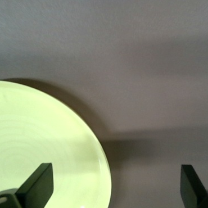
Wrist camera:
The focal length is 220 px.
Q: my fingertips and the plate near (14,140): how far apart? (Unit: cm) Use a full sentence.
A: The Euclidean distance from the gripper fingertips to the plate near (14,140) is 10.1 cm.
